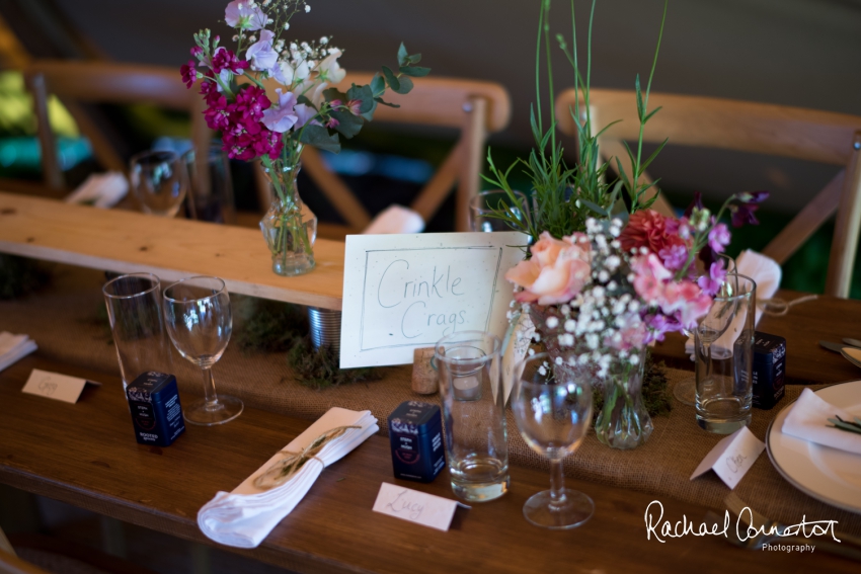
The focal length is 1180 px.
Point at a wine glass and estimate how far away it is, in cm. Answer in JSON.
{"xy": [552, 434], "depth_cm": 102.8}
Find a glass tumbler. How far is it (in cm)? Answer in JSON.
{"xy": [473, 414], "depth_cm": 108.2}
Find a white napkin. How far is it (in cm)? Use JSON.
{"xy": [281, 500], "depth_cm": 109.2}
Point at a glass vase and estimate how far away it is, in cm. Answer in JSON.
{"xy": [289, 226], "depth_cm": 129.1}
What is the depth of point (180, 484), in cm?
115.3
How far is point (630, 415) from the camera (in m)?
1.149
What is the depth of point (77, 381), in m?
1.359
